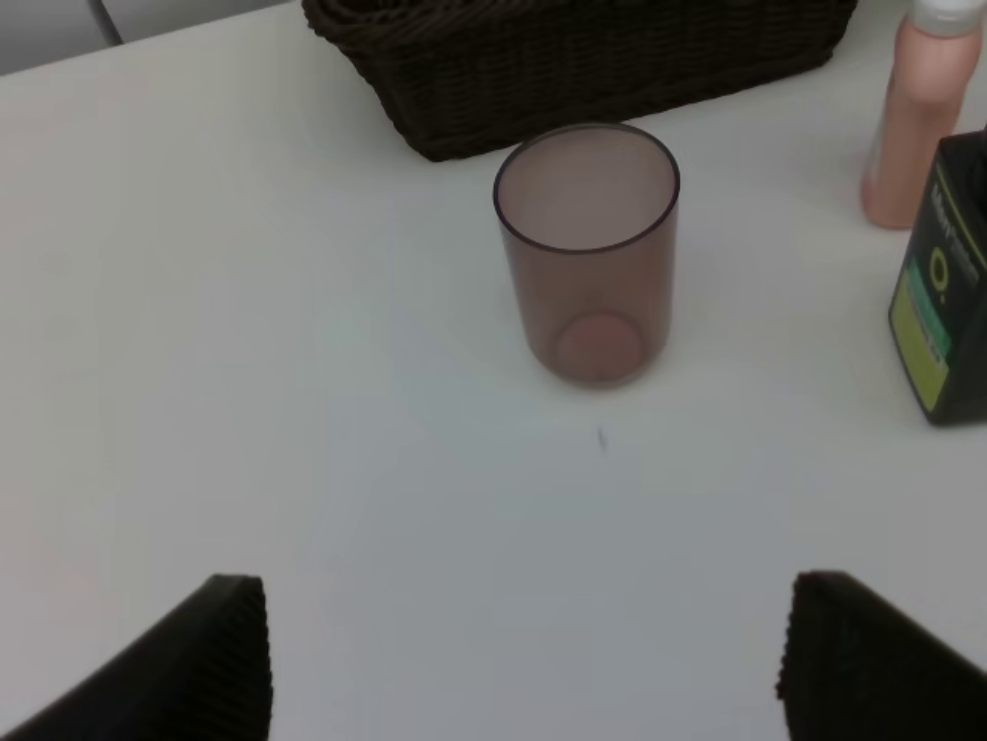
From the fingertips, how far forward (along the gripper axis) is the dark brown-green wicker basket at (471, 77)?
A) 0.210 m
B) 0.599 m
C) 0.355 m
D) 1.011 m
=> C
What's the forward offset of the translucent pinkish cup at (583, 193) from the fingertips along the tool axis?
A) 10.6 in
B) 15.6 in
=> A
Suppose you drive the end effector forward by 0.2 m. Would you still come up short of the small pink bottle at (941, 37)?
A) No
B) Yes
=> B
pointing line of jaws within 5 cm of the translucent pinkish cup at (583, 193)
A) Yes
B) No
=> A
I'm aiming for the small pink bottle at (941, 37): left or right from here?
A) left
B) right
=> B
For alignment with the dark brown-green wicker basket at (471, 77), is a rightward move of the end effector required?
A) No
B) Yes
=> A
